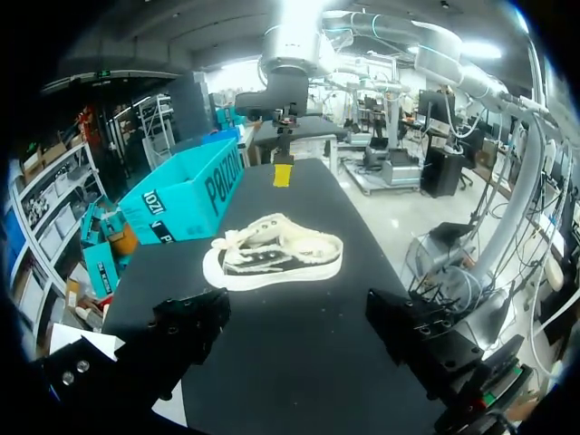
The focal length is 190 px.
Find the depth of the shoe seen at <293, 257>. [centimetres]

The camera is 30.8 centimetres from the shoe seen at <293, 257>.

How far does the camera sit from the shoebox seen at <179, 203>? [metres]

The camera is 0.377 metres from the shoebox seen at <179, 203>.

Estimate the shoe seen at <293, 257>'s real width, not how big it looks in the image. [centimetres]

Around 11.1 centimetres across.

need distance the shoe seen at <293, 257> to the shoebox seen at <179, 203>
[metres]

I'd say 0.284 metres.

